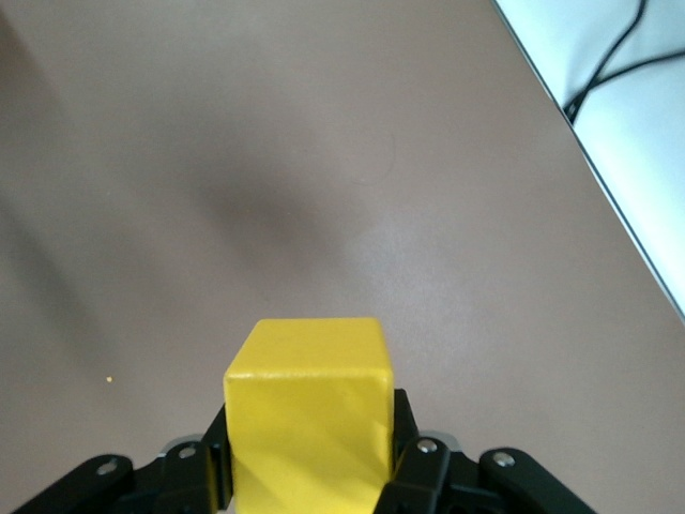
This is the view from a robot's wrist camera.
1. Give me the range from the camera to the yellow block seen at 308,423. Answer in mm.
124 mm
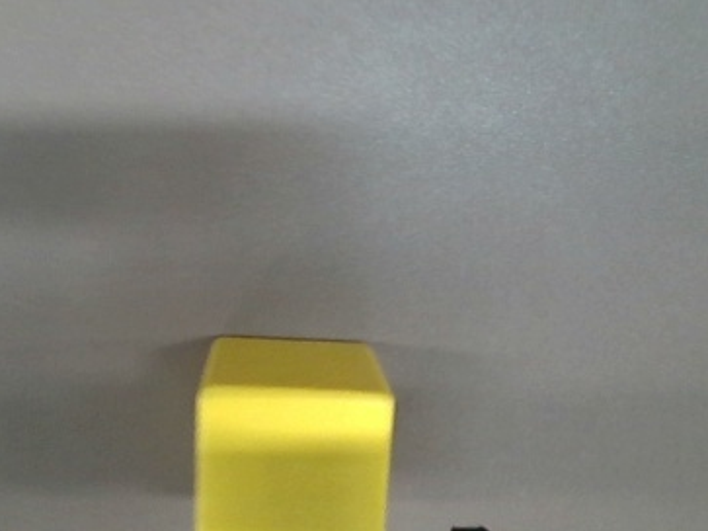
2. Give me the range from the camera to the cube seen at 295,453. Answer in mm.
191 mm
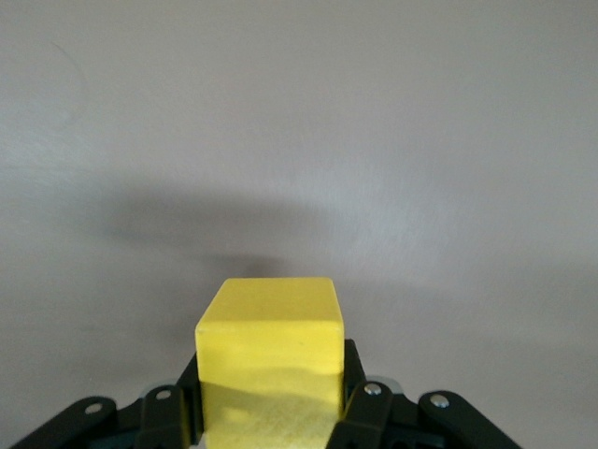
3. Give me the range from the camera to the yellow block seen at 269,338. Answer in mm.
123 mm
